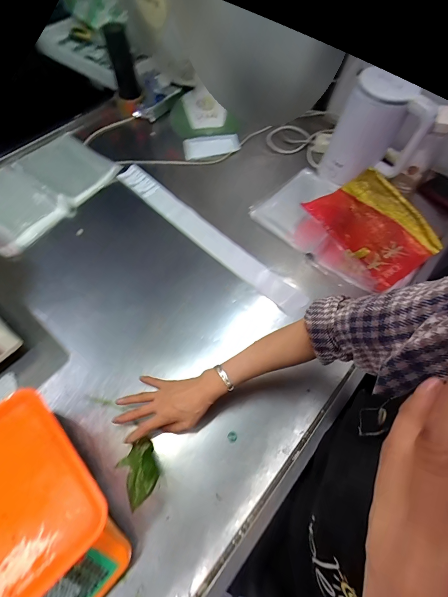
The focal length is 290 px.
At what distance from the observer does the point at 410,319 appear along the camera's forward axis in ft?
0.992

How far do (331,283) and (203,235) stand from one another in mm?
311

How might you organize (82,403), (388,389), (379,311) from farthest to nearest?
1. (82,403)
2. (379,311)
3. (388,389)

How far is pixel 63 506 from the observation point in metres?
0.374

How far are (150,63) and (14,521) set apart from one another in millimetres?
974

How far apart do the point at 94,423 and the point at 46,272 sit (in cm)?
35.5

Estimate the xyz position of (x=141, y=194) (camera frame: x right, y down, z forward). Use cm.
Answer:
(-21.2, -26.8, 74.8)

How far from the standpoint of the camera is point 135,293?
0.620 m

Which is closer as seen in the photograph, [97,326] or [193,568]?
[193,568]

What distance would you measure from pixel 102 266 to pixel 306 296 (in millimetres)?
468

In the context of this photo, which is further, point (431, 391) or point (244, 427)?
point (244, 427)

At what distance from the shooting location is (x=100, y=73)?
2.833 feet

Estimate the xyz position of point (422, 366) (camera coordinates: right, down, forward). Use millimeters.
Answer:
(184, 63, 270)

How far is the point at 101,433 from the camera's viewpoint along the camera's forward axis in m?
0.520

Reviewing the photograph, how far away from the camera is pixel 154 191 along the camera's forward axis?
743 millimetres

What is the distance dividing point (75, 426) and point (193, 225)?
47.9cm

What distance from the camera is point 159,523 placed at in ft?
1.467

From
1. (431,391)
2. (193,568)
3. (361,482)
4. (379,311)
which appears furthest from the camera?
(193,568)

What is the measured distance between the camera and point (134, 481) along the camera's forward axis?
46.9cm

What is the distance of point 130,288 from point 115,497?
1.241 ft

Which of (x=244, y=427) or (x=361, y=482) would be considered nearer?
(x=361, y=482)

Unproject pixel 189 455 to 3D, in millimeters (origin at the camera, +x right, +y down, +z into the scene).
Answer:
(-59, 268, 498)

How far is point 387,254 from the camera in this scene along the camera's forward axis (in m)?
0.684
